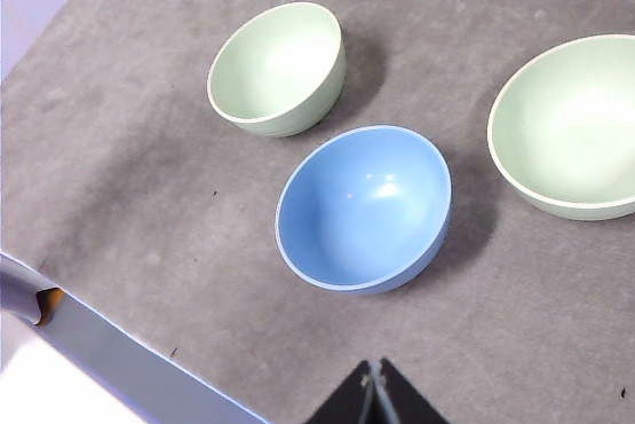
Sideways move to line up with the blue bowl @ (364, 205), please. 8 millimeters left
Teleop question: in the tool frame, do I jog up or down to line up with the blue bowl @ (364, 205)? down
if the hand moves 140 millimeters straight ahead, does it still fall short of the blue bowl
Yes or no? yes
